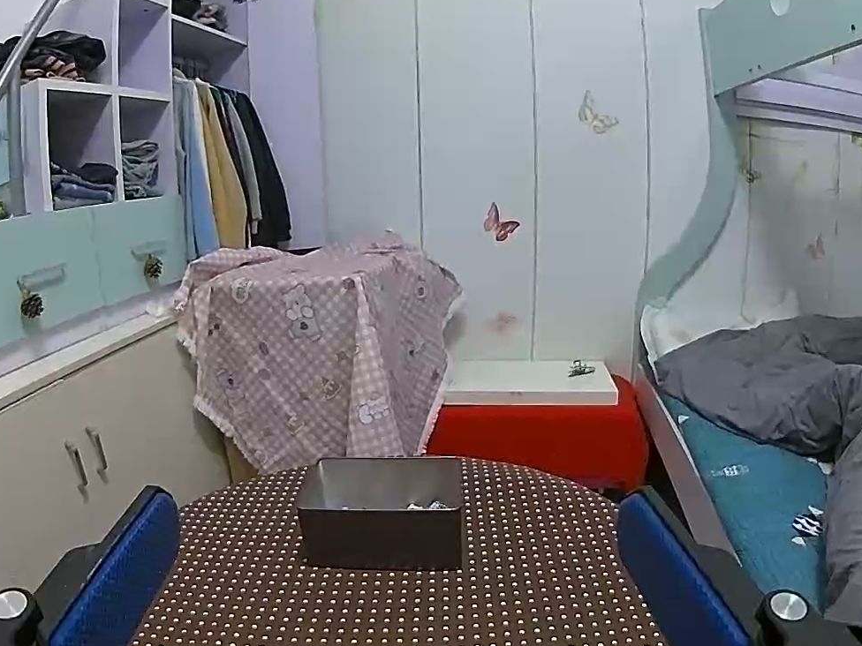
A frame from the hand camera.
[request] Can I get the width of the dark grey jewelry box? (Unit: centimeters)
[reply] 14 centimeters.
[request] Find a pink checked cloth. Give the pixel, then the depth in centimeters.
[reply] (x=311, y=348), 126 centimeters
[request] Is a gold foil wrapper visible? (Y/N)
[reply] N.
